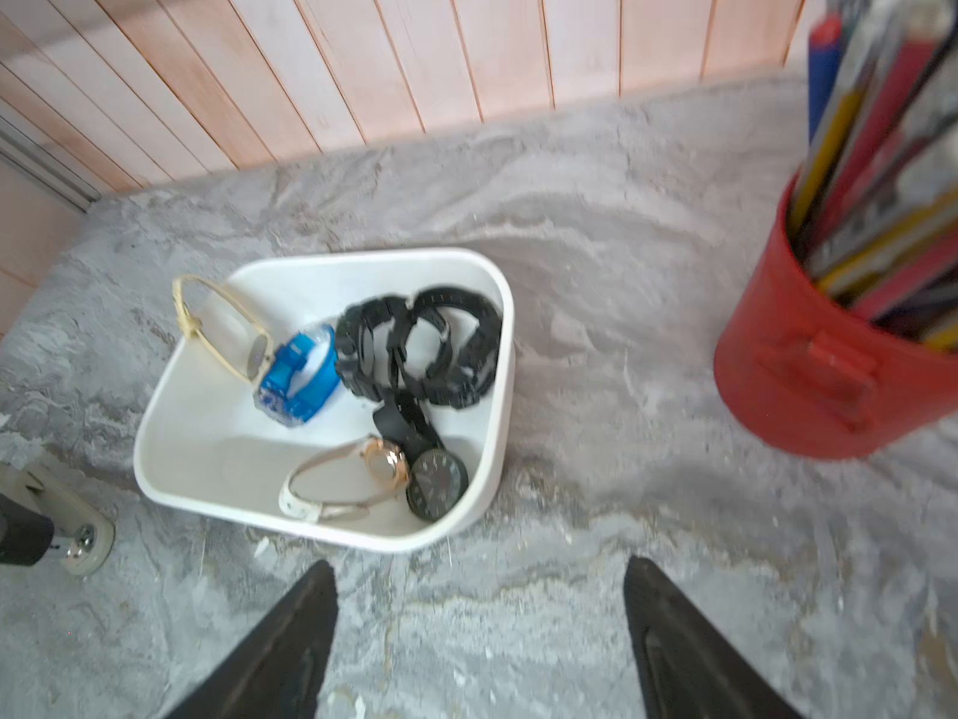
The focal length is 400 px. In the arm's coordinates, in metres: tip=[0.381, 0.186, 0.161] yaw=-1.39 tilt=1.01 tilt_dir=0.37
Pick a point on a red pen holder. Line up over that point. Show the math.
Red pen holder: pixel (836, 386)
Going straight down, the gripper lands at: (567, 595)
Gap right in the image: about 0.115 m
Gap up in the image: about 0.061 m
Image right, in the arm's axes = (cos(yaw), sin(yaw)) = (cos(-1.39), sin(-1.39)) = (0.180, -0.984)
Image up, in the arm's axes = (-sin(yaw), cos(yaw)) = (0.984, 0.180)
Move = gap right * image right + gap up * image up = 0.115 * (0.180, -0.984) + 0.061 * (0.984, 0.180) = (0.081, -0.102) m
Target = tip + move = (0.381, 0.186) + (0.081, -0.102) = (0.462, 0.084) m
Distance to move = sqrt(0.081^2 + (-0.102)^2) = 0.130 m
Lined up before moving (within 0.02 m)? 0.130 >= 0.02, so no
